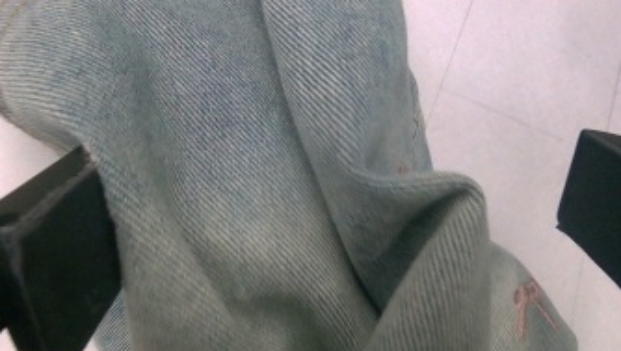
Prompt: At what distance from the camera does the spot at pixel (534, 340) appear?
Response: 10.7cm

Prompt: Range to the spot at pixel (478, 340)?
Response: 7.6cm

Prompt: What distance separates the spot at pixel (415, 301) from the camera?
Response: 7.4cm

